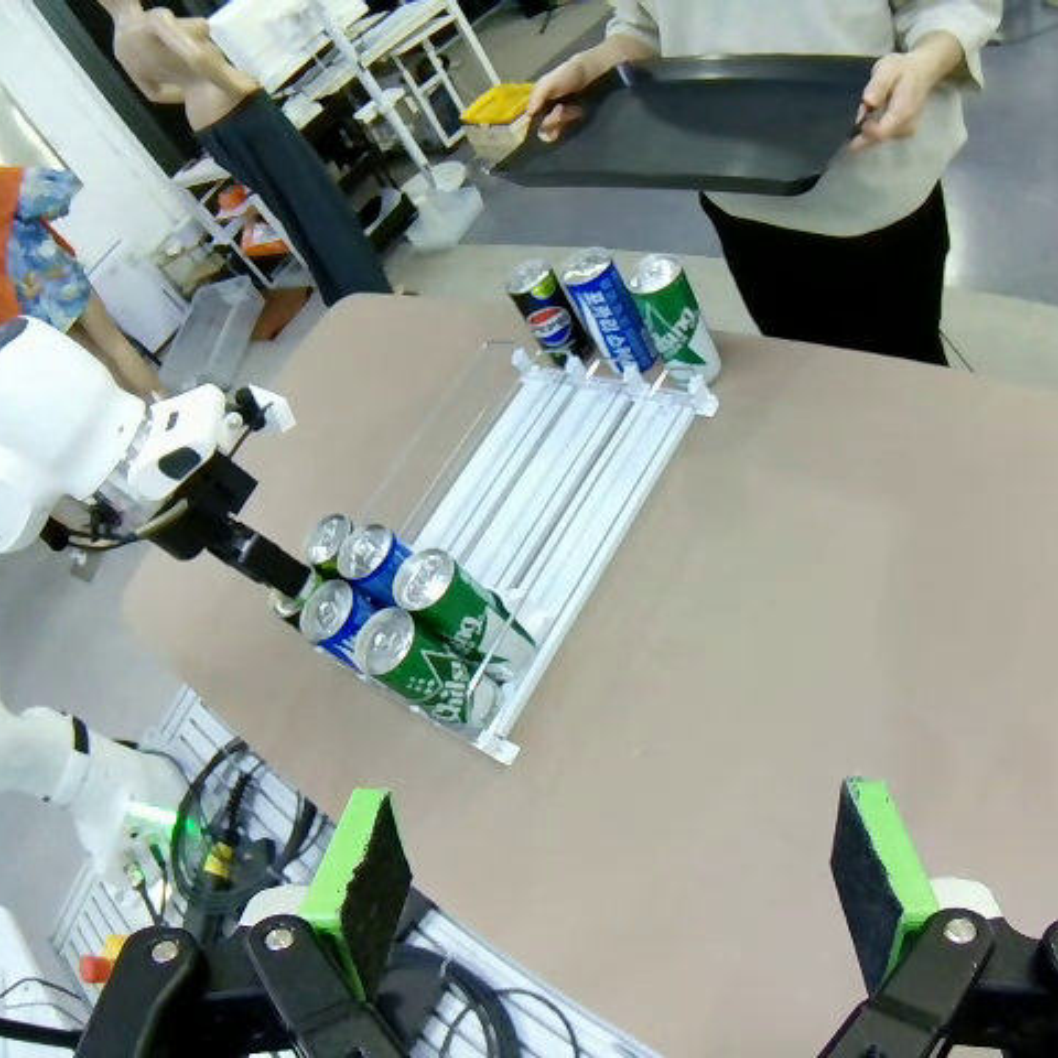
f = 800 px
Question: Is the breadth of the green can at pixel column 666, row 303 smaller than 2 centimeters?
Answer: No.

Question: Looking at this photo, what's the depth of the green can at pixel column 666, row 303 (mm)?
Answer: 677 millimeters.

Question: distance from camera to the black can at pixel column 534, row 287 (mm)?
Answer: 762 millimeters.

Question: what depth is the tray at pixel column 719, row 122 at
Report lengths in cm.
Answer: 68.3 centimeters.

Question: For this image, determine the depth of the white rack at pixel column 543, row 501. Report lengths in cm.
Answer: 75.3 centimeters.

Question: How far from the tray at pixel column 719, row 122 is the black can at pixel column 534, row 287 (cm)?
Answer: 24.4 centimeters.

